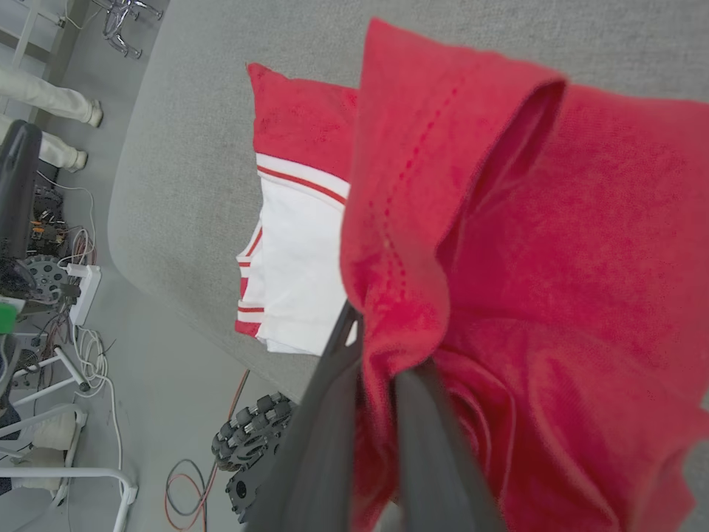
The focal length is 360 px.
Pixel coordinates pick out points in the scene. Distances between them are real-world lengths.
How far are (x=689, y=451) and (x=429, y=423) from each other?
0.131 meters

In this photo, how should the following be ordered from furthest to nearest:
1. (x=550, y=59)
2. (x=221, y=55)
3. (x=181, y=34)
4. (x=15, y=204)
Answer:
(x=181, y=34), (x=221, y=55), (x=15, y=204), (x=550, y=59)

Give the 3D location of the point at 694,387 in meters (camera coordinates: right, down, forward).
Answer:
(0.121, 0.043, 0.121)

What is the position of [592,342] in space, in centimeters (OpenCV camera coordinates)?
(8.5, 2.7, 12.5)

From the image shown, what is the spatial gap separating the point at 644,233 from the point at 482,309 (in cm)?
6.3

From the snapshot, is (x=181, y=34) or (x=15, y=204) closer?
(x=15, y=204)

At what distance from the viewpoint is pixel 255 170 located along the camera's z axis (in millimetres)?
296

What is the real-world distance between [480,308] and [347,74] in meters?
0.185

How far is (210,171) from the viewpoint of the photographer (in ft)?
1.114

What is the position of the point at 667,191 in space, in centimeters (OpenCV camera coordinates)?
(11.0, -2.6, 12.1)

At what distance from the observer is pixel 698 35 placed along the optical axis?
132 mm

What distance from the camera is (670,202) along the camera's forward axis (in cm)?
12.1

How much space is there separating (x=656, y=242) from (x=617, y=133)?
42 mm

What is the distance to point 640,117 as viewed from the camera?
0.124 m

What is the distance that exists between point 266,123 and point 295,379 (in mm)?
172

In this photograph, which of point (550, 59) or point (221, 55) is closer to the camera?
point (550, 59)

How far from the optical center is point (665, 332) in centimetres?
12.3

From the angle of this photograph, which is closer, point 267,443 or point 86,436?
point 267,443

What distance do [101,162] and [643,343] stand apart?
96.94 inches

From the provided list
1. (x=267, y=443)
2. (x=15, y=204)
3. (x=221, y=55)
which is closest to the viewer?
(x=15, y=204)

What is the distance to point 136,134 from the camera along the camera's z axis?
0.477 metres

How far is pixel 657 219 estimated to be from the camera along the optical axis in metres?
0.123

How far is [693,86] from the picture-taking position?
13.1 cm
